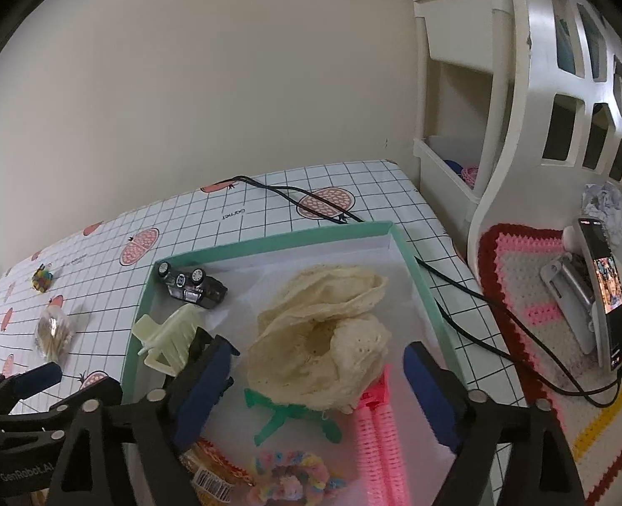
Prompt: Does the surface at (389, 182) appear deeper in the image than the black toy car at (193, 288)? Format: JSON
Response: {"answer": true}

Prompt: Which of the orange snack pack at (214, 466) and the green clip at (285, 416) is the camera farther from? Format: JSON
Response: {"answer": "green clip"}

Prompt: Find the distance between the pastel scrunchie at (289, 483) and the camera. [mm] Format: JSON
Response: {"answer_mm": 86}

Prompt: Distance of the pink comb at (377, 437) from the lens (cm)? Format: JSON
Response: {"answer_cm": 11}

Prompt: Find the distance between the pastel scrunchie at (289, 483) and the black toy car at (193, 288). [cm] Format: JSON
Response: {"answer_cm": 16}

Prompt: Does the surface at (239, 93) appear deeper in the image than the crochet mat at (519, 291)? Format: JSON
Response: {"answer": true}

